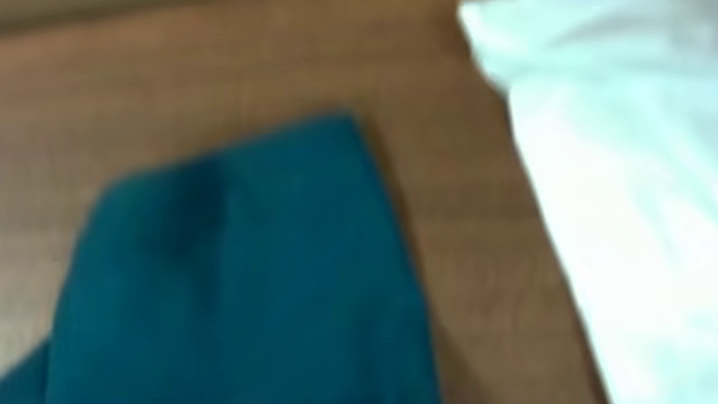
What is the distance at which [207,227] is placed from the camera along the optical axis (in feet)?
0.896

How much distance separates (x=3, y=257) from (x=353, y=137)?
0.536 ft

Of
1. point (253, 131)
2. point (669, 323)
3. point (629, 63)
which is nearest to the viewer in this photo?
point (669, 323)

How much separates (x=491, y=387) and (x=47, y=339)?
185 mm

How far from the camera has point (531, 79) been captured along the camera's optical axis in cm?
27.2

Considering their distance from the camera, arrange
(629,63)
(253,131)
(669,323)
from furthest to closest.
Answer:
(253,131)
(629,63)
(669,323)

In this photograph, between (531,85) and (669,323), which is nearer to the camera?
(669,323)

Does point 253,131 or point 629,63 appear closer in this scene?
point 629,63

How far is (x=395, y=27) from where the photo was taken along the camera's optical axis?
29.3 cm

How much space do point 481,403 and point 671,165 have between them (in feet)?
0.381

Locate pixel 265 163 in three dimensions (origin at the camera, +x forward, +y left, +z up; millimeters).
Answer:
(279, 40, 16)

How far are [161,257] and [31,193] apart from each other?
2.78 inches

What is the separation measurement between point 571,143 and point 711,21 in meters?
0.070

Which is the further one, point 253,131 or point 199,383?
point 253,131

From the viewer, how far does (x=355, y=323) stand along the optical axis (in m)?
0.258

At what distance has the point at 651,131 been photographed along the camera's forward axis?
257mm

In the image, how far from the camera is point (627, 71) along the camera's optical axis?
0.863ft

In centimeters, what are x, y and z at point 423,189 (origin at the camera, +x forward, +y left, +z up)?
(27.2, -2.6, 0.5)

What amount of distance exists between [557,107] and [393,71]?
7.1cm

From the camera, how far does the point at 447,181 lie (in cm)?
27.2

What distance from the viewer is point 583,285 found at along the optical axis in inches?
9.92

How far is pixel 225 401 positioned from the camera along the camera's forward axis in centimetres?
25.4

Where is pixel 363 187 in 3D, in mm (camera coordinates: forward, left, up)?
(273, -1, 6)
